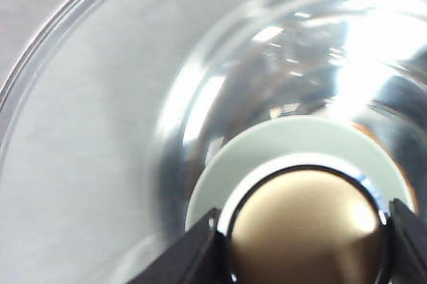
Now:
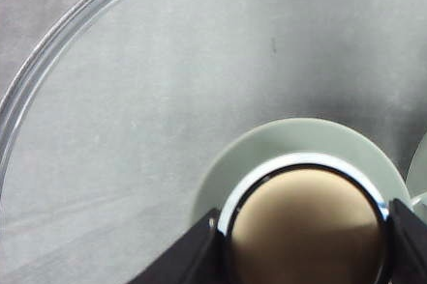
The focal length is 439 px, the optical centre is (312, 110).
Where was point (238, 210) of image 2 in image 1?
moved
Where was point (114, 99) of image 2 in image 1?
out of view
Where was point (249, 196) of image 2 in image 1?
moved
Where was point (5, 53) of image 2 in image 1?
out of view
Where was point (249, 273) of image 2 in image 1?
moved
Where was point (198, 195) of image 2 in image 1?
moved
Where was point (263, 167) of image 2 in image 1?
moved
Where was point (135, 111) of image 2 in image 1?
out of view
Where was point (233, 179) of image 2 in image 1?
moved
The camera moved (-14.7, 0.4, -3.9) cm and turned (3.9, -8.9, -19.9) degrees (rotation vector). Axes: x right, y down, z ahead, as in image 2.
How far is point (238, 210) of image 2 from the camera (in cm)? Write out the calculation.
In image 1: it moved, so can't triangulate
Depth ≈ 10.8 cm
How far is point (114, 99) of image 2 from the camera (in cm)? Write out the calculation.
In image 1: out of view, so can't triangulate
Depth ≈ 43.5 cm
